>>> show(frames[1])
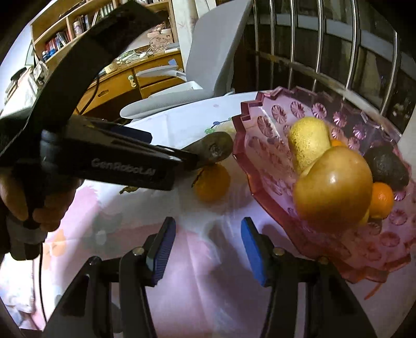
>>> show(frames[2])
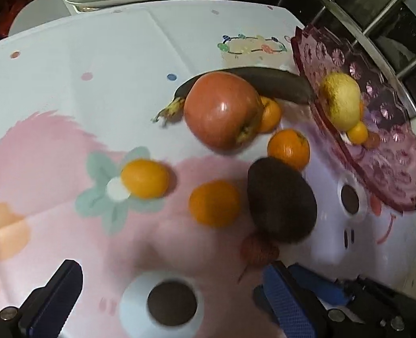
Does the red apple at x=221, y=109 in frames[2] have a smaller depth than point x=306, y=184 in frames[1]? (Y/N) N.
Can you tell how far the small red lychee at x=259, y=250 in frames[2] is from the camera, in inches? Around 7.3 inches.
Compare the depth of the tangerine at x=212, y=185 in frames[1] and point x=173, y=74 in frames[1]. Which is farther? Point x=173, y=74 in frames[1].
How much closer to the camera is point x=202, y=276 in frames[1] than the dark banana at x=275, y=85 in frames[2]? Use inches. 3.2 inches.
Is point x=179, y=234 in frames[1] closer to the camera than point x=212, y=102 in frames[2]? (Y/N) Y.
